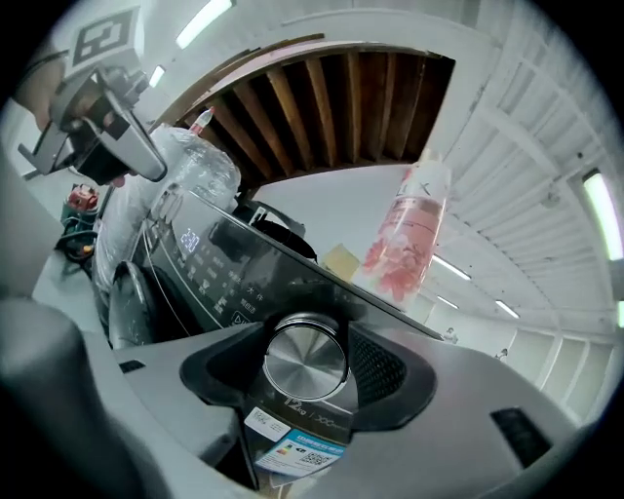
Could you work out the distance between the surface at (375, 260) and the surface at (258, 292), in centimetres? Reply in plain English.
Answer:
The estimated distance from the surface at (258, 292) to the surface at (375, 260) is 10.9 cm.
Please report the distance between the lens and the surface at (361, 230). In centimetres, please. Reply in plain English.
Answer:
Along the camera's viewing axis, the surface at (361, 230) is 155.6 cm out.
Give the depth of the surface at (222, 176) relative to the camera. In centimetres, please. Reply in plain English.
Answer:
The distance from the camera to the surface at (222, 176) is 66.7 cm.
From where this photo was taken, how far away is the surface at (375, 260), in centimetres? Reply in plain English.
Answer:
From the viewpoint of this photo, the surface at (375, 260) is 13.1 cm away.
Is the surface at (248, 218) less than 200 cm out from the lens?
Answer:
yes
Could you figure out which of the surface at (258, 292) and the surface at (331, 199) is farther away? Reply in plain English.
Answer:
Of the surface at (258, 292) and the surface at (331, 199), the one sitting further away is the surface at (331, 199).
